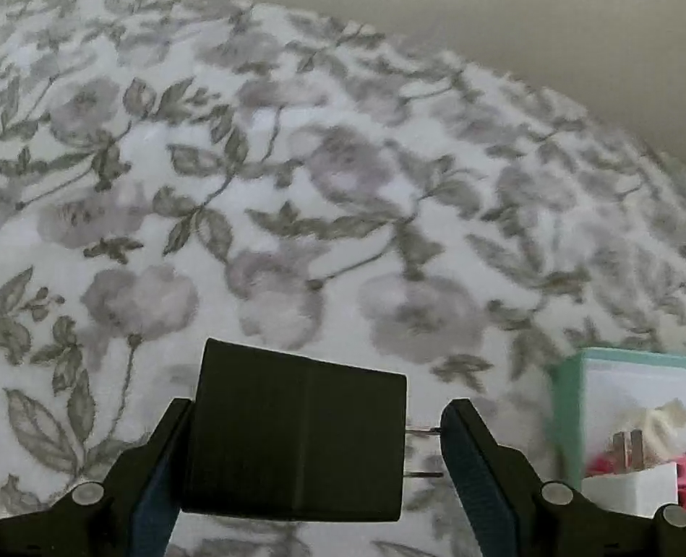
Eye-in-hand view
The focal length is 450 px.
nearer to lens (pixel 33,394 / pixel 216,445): pixel 216,445
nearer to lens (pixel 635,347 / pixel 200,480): pixel 200,480
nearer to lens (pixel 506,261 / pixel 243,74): pixel 506,261
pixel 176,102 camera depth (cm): 30.0
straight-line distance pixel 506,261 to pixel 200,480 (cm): 24.6
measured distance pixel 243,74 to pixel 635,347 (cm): 36.7
